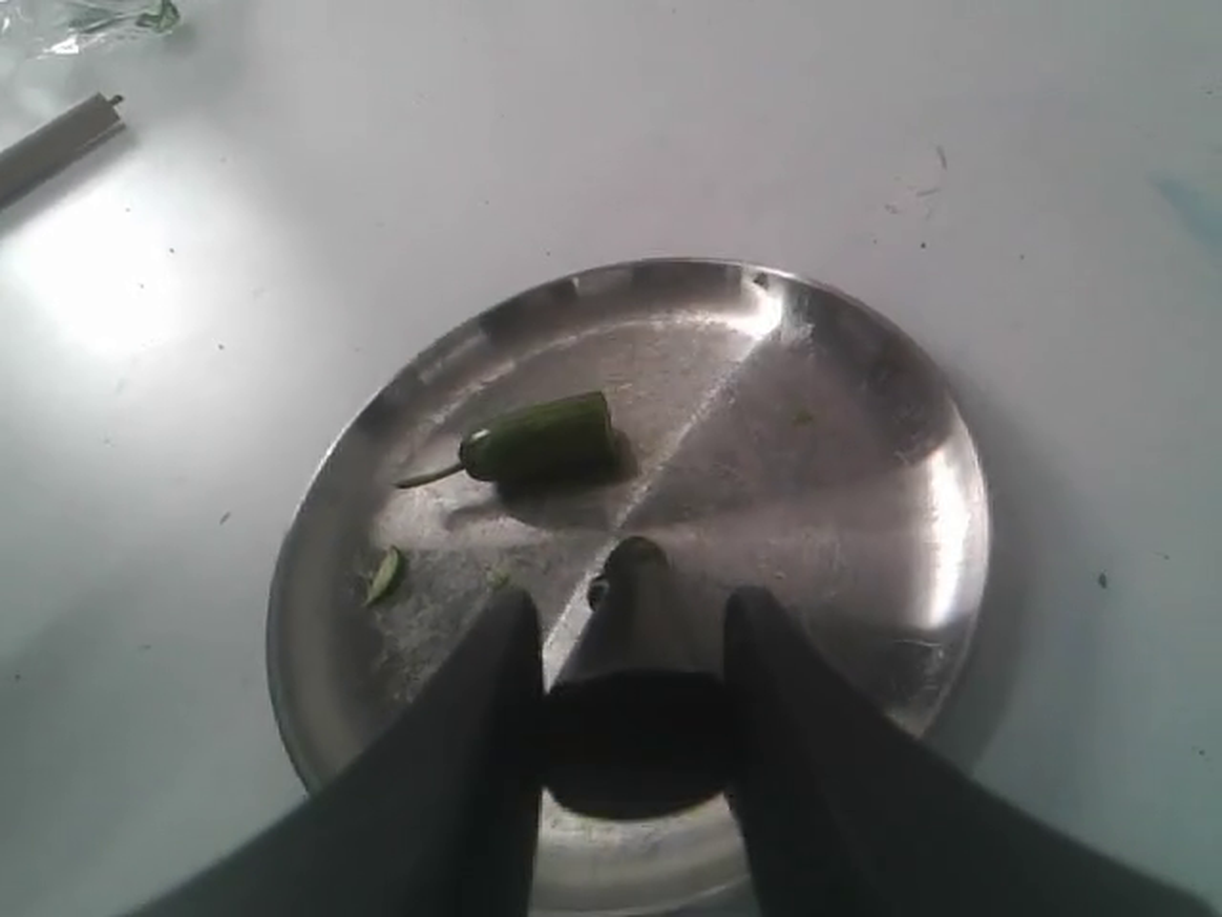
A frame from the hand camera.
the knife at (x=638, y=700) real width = 0.9 in.
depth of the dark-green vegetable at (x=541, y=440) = 13.6 in.
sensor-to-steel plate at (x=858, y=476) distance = 12.8 in.
